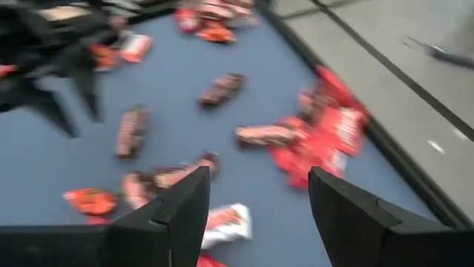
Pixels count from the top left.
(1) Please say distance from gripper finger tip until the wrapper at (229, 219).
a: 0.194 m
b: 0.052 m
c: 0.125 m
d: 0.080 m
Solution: a: 0.194 m
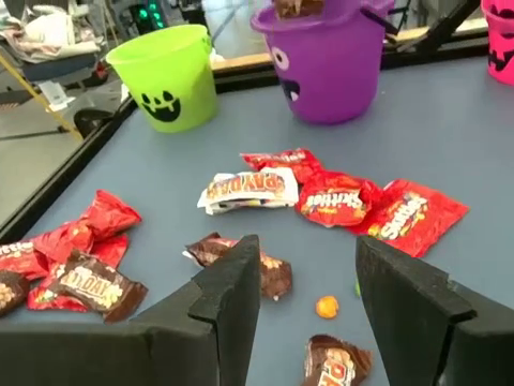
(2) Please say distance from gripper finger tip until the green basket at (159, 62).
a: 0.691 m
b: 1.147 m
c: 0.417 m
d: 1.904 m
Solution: c: 0.417 m
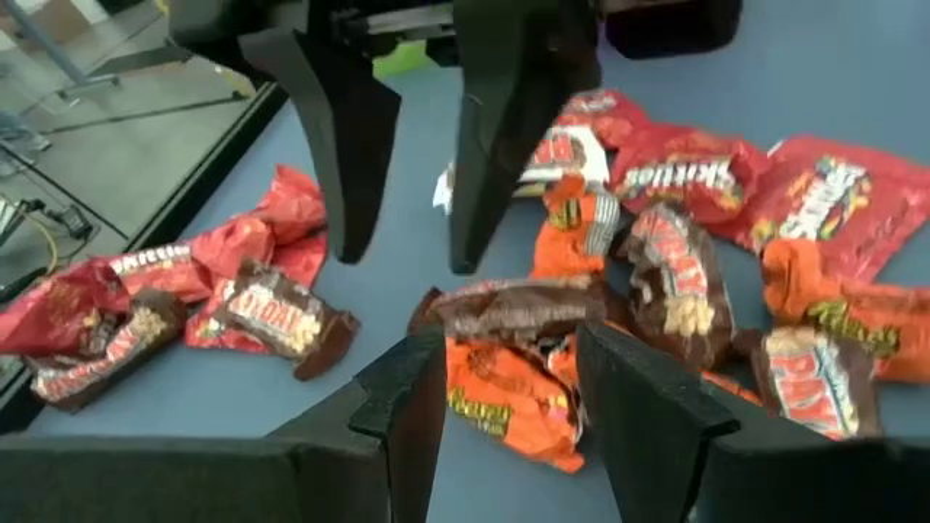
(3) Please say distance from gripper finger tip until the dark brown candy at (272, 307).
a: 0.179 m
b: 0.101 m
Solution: a: 0.179 m
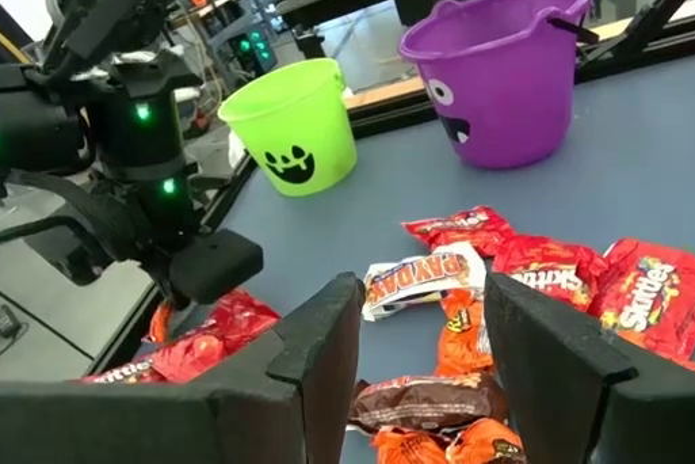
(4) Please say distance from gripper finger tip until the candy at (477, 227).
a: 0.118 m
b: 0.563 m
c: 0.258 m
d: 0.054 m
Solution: c: 0.258 m
